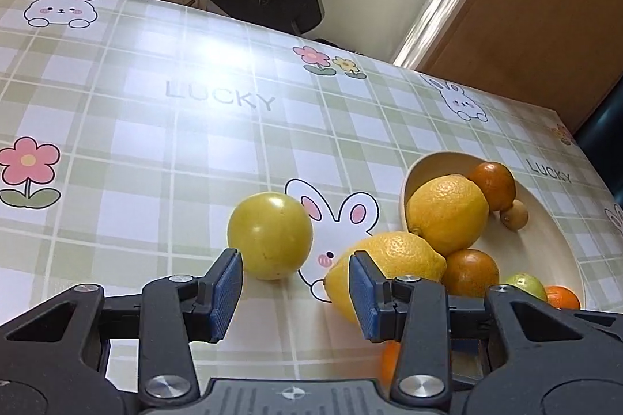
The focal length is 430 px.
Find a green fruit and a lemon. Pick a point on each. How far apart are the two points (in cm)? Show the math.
Green fruit: pixel (269, 227), depth ≈ 21.3 cm
Lemon: pixel (448, 212), depth ≈ 25.9 cm
Difference across the image ≈ 11.0 cm
Depth difference = 25.9 - 21.3 = 4.6 cm
Total distance = √(difference across the image² + depth difference²) = √(11.0² + 4.6²) = 11.9 cm
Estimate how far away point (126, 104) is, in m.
0.29
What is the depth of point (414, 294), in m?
0.10
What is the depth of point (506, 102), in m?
0.59
